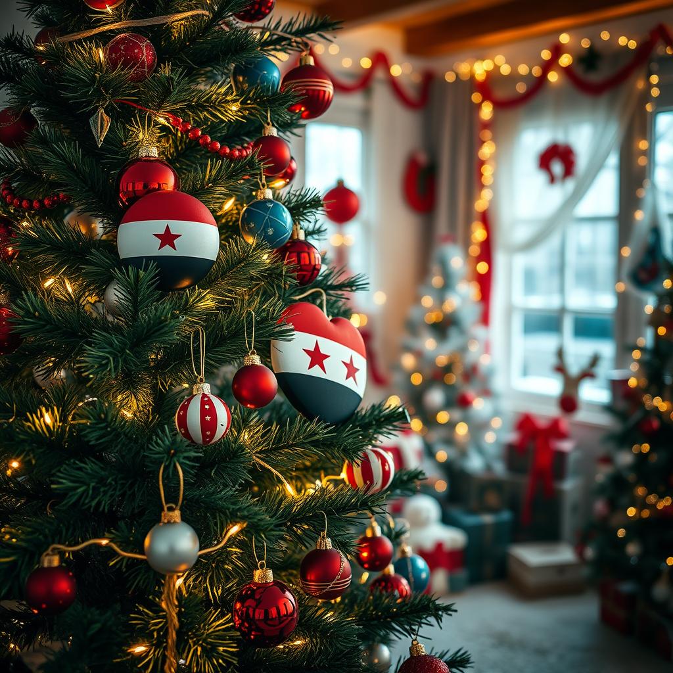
What width must the gripper clear to close on the silver bauble @ <171, 545>?

Around 0.2ft

Is the width of the matte red bauble @ <265, 610> above 0.11ft?

Yes

What distance is the matte red bauble @ <265, 610> from the camera at?

Around 4.0ft

Jaw opening for the red and white striped ornament @ <202, 417>?

Around 0.2ft

